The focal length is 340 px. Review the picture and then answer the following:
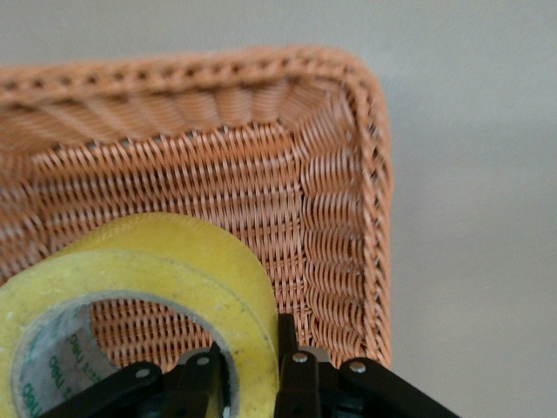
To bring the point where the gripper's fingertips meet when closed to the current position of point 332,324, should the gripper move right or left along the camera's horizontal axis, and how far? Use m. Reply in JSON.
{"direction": "right", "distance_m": 0.045}

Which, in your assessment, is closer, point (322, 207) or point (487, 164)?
point (322, 207)

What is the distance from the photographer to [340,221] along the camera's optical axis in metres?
0.198

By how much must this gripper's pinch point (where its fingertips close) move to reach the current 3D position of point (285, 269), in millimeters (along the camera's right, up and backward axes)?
(14, 18, -74)

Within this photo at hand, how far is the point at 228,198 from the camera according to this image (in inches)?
8.79

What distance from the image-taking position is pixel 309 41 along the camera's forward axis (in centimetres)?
21.6

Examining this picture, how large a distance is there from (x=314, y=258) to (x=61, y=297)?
15.3 centimetres

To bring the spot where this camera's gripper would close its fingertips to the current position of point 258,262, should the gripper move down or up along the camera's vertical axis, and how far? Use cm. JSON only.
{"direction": "up", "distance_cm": 3.7}

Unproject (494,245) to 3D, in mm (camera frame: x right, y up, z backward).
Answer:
(166, -27, -258)

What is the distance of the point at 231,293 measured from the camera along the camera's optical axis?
0.355 ft

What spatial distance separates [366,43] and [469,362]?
262 mm

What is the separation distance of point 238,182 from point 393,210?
0.113 m

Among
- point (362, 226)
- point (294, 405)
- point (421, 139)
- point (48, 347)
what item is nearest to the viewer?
point (294, 405)

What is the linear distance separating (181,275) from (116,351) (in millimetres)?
176

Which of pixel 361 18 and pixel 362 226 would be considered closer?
pixel 362 226

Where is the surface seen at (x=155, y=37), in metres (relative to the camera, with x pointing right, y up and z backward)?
(-0.077, 0.107, -0.206)

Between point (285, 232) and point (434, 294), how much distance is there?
13.0 centimetres

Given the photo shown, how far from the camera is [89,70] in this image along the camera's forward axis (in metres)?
0.152

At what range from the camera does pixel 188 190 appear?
0.219 meters

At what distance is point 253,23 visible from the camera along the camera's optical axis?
0.211 meters

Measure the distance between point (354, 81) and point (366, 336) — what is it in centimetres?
14.1

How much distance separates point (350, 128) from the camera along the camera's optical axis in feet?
0.572

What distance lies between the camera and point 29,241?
0.209m

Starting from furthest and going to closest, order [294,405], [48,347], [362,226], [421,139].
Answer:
[421,139], [362,226], [48,347], [294,405]

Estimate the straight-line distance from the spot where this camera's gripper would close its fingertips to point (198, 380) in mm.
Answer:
62

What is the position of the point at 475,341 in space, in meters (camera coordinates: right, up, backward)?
(0.160, -0.108, -0.274)

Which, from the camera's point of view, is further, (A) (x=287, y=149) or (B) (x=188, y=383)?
(A) (x=287, y=149)
